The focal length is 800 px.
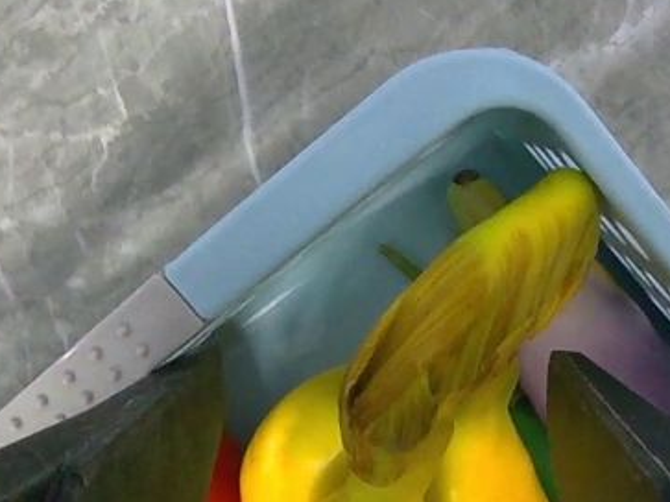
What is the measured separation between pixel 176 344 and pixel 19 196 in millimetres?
109

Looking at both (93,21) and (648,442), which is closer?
(648,442)

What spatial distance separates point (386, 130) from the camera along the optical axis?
117 millimetres

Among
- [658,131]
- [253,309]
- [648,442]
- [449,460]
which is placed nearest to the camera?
[648,442]

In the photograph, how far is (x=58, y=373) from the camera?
13.3 centimetres

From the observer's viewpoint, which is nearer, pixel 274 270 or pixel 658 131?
pixel 274 270

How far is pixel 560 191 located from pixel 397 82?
2.9 cm

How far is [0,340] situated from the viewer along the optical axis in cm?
22.7

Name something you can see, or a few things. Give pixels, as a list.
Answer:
- yellow bananas (451, 438)

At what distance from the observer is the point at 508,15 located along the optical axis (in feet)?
0.625

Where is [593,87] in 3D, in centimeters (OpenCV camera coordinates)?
(6.3, -4.0, 19.1)

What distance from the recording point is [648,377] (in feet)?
0.563

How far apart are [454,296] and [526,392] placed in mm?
83

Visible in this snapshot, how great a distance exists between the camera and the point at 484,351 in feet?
0.387

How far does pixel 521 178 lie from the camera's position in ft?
0.632

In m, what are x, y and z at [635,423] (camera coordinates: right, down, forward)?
(0.039, 0.022, 0.098)

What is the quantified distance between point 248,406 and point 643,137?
0.406ft

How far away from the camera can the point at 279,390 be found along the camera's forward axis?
0.216m
